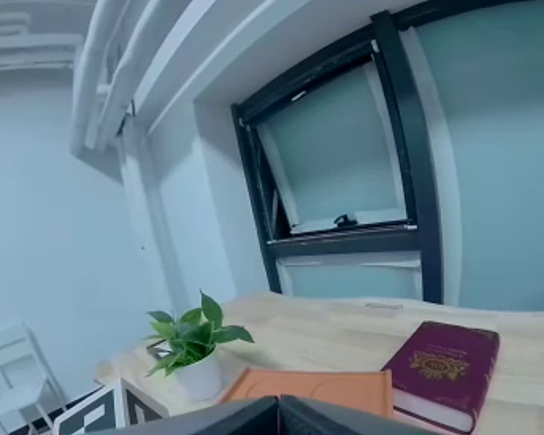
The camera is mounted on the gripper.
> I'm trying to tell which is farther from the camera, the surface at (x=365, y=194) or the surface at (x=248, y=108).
The surface at (x=248, y=108)
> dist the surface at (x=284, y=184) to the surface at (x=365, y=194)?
0.50 m
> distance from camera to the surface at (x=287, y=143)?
1.41 m
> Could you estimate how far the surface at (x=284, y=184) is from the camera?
1.47 m
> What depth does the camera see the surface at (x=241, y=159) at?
1.45 m
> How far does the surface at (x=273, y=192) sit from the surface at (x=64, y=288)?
1.69 m
